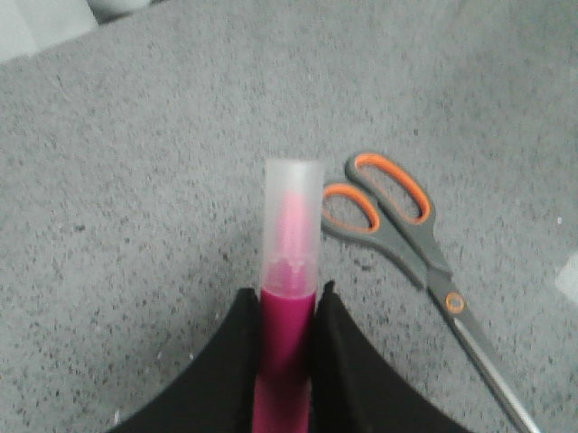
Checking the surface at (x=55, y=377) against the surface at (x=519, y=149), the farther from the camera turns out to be the surface at (x=519, y=149).
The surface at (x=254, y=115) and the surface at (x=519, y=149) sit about 21cm from each other.
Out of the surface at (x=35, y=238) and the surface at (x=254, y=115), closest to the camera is the surface at (x=35, y=238).
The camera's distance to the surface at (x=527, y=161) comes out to 34cm.
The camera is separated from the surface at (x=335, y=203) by 30cm.
